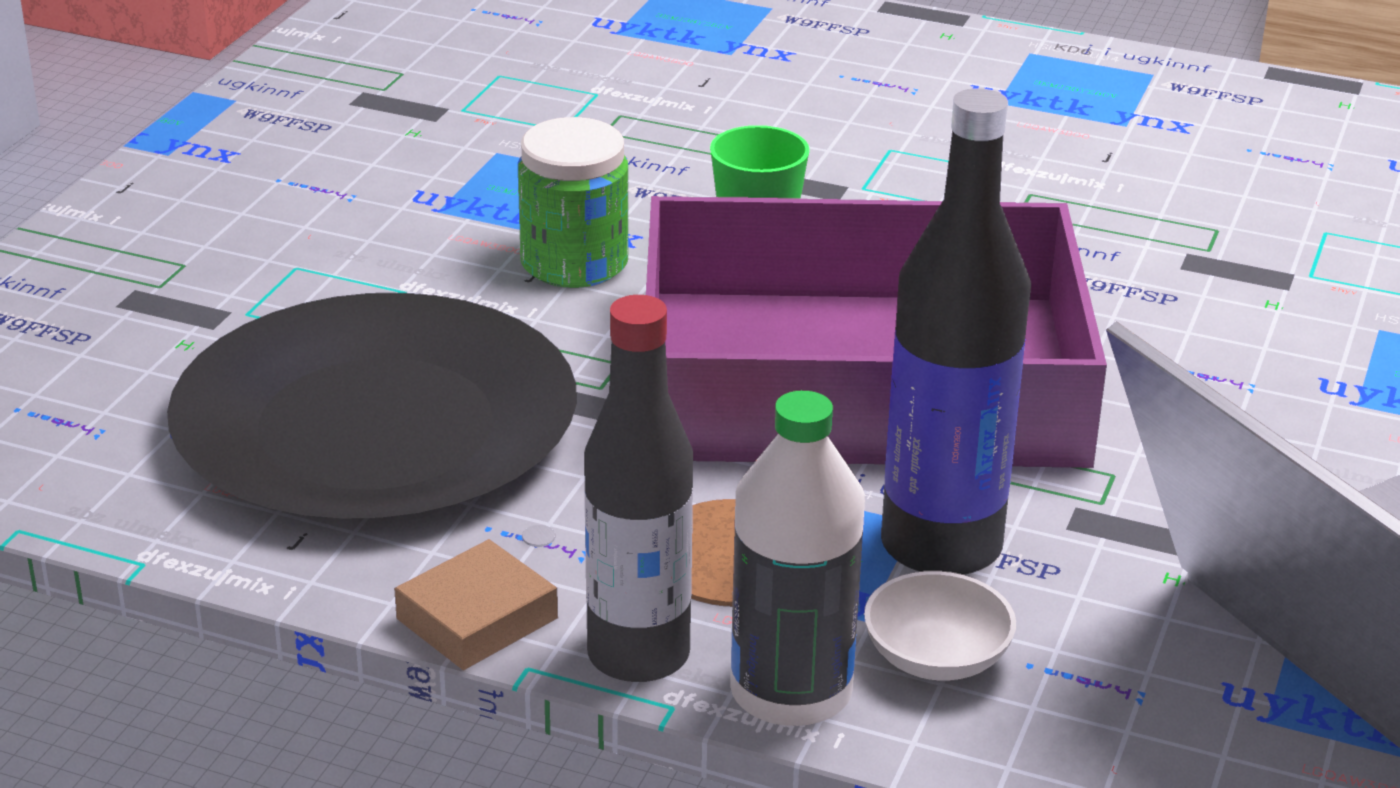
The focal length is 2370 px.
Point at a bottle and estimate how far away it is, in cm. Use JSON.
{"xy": [957, 362], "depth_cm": 135.2}
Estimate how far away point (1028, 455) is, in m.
1.529
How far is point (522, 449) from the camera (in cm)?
151.5
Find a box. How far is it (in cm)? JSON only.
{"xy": [476, 604], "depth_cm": 136.9}
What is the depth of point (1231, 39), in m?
3.716
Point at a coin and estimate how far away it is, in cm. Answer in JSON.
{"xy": [538, 535], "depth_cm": 146.2}
